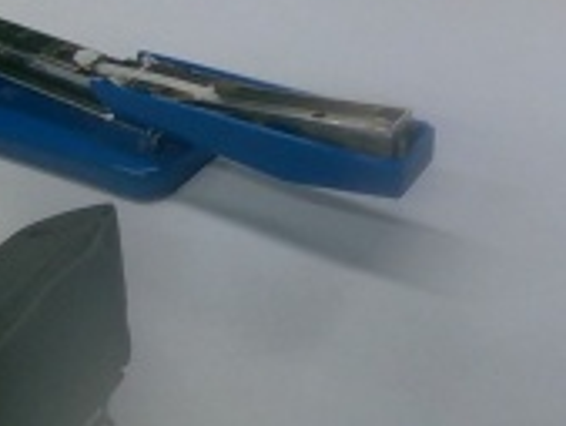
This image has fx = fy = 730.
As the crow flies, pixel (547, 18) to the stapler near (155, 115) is 0.192 meters.
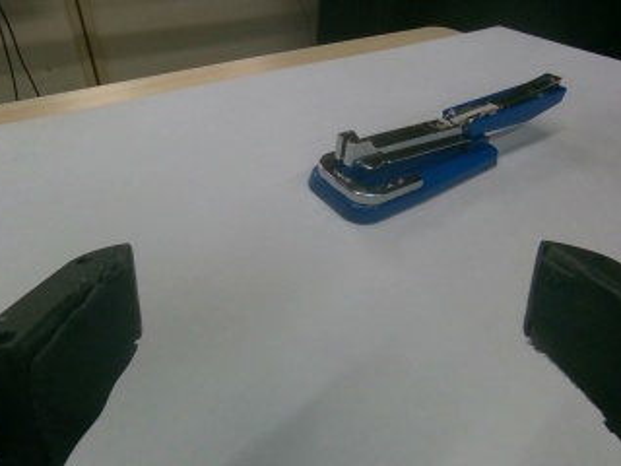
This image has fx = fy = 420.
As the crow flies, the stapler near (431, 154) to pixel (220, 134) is 0.151 meters.
